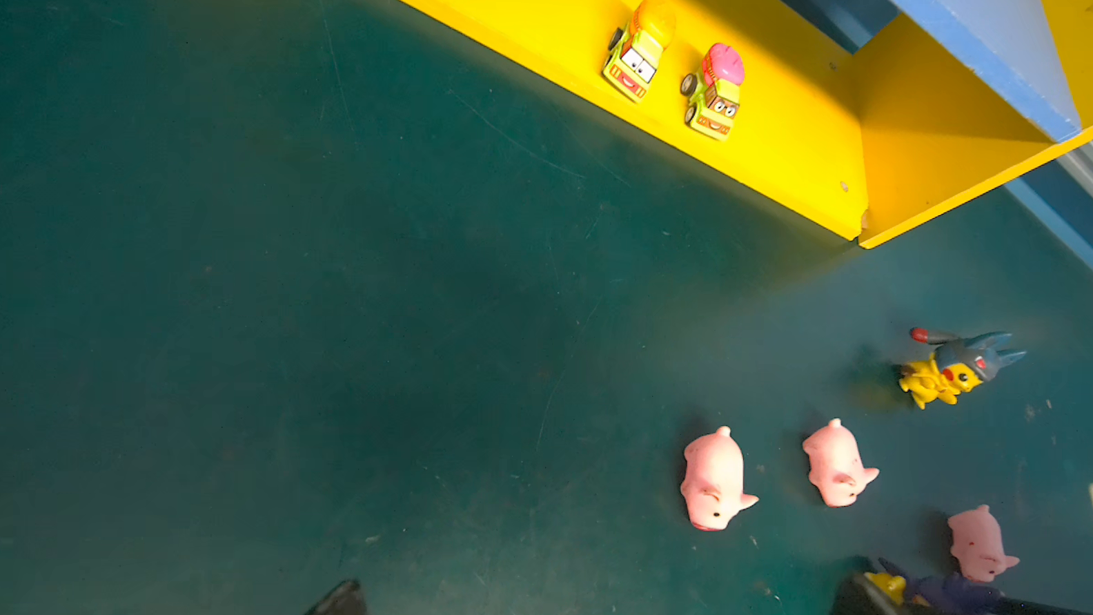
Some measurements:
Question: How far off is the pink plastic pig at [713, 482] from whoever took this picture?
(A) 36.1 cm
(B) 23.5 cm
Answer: B

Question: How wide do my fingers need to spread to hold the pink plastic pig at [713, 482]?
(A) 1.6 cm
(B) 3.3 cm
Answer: B

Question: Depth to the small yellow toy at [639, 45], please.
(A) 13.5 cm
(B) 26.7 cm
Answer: B

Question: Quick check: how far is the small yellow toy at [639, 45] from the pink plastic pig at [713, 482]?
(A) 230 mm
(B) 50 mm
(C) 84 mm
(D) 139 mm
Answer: A

